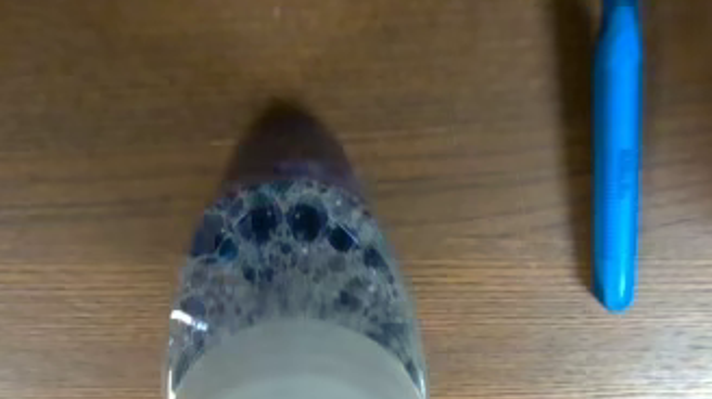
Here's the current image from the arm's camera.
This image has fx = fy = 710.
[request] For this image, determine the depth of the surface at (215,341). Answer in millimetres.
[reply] 109 millimetres
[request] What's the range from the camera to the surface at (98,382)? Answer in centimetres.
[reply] 22.6 centimetres
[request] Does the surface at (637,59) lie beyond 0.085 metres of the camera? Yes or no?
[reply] yes
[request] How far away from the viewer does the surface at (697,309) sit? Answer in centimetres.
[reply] 23.7 centimetres
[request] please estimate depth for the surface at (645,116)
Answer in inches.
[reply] 8.7 inches
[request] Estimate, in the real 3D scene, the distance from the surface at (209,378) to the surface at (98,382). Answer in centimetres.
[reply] 14.4 centimetres
